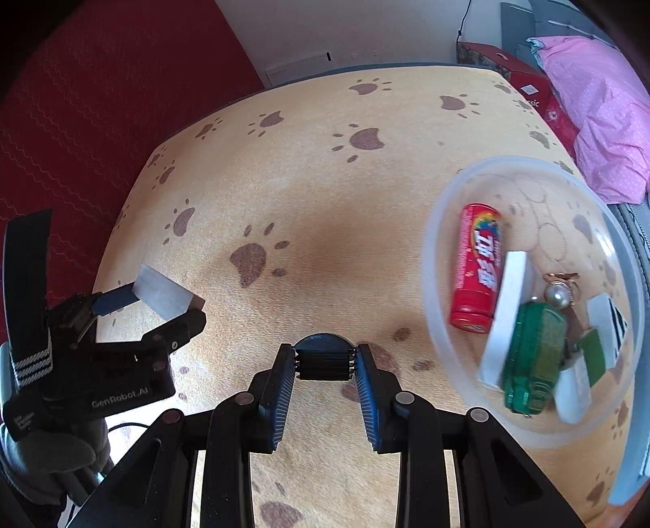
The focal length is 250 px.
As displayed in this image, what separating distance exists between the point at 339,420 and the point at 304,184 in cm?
21.5

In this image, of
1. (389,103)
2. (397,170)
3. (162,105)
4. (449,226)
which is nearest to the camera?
(449,226)

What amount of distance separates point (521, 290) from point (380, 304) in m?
0.10

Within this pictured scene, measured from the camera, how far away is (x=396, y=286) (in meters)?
0.18

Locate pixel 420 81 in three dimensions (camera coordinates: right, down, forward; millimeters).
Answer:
(142, -311, 265)

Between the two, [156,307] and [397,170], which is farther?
[397,170]

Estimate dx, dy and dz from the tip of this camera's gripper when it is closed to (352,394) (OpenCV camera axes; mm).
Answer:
(17, 39, 33)

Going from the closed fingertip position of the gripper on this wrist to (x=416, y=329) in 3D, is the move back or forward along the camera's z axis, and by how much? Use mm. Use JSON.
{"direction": "forward", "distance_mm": 37}

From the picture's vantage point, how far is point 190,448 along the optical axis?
2.33 inches

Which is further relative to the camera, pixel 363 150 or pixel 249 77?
pixel 249 77

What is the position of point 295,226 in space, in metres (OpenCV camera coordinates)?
(-0.028, -0.054, 0.223)

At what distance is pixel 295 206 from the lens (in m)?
0.23

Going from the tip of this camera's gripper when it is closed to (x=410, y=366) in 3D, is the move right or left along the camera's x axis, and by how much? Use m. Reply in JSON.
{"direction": "right", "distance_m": 0.056}

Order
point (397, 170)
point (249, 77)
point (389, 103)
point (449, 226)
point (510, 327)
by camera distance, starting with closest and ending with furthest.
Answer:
point (510, 327), point (449, 226), point (397, 170), point (389, 103), point (249, 77)

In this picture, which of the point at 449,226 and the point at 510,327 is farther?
the point at 449,226

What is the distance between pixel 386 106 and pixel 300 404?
0.34 m

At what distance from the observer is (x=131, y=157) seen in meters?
0.40

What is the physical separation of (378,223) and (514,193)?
0.457ft

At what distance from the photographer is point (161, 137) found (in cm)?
49.0

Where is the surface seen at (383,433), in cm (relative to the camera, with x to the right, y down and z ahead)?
(1.7, 4.4, 6.5)

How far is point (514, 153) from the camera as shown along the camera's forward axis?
0.19 meters

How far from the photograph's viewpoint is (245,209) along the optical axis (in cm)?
25.1

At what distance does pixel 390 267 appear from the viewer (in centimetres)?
18.6

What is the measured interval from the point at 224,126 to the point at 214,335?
36.7 centimetres

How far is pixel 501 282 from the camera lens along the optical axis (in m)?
0.14

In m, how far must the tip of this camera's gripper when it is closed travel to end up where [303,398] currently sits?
0.06

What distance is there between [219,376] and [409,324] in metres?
0.16
